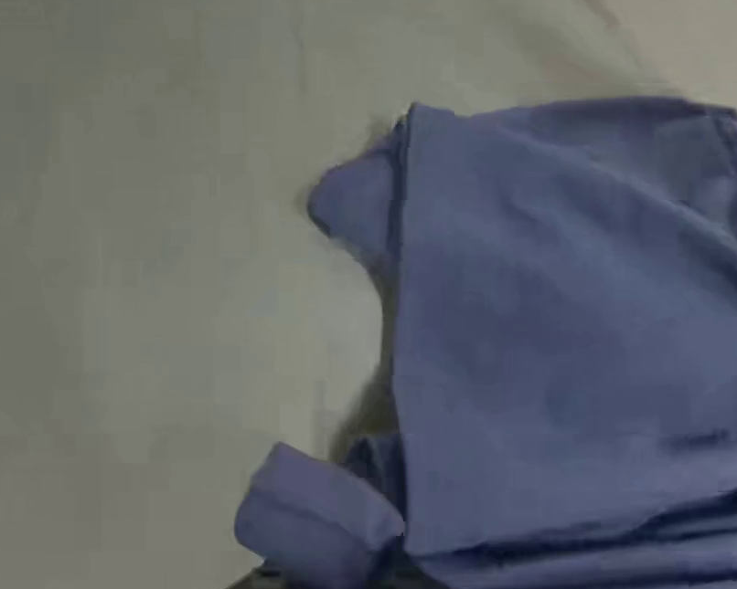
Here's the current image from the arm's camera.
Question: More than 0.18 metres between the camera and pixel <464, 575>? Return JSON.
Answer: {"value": false}

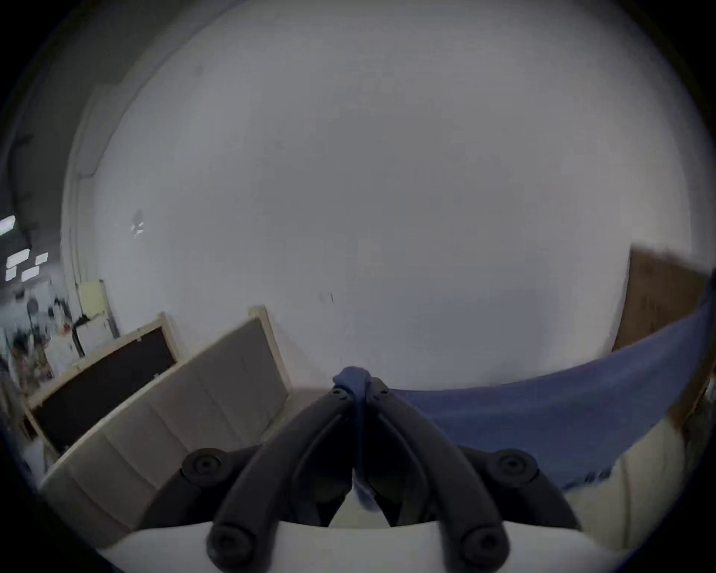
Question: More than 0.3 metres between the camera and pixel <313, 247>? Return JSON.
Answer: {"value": true}

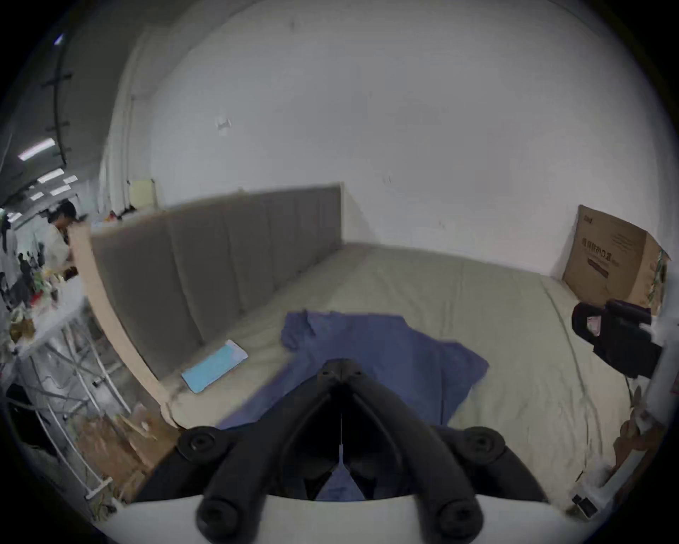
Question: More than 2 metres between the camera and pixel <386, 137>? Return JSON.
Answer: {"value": false}

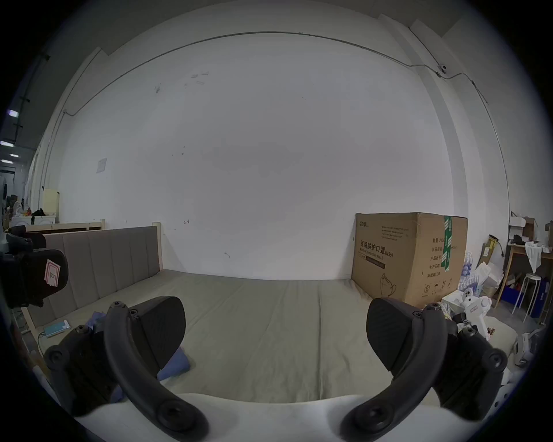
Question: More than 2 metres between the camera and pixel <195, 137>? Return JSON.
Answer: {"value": false}

